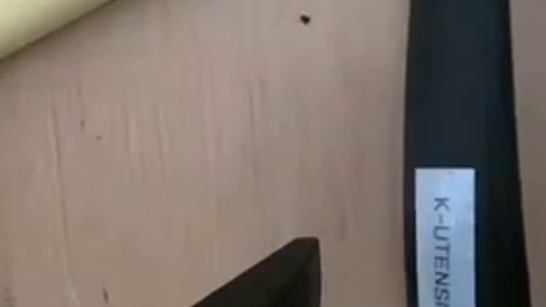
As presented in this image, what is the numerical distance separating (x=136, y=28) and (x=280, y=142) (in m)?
0.04

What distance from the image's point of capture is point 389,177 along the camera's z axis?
12.7 centimetres

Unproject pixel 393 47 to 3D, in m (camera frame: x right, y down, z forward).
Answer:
(0.025, -0.022, 0.126)

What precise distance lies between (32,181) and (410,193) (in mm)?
78

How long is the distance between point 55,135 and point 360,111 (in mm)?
61

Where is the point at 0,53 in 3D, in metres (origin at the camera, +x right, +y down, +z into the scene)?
(-0.051, -0.019, 0.132)

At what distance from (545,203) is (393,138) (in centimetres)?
3.4

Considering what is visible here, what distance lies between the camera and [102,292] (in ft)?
0.45

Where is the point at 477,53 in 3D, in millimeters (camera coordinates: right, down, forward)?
(35, -17, 103)

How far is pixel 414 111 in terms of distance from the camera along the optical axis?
0.11 m

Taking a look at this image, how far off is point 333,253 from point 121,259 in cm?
4.3

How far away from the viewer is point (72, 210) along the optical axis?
13.7cm

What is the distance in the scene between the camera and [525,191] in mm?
123

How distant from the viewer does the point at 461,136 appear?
10.1 cm

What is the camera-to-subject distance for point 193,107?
0.434 feet

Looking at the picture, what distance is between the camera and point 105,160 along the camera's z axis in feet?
0.44

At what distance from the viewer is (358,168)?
12.8 centimetres

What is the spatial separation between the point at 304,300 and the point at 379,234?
0.128ft
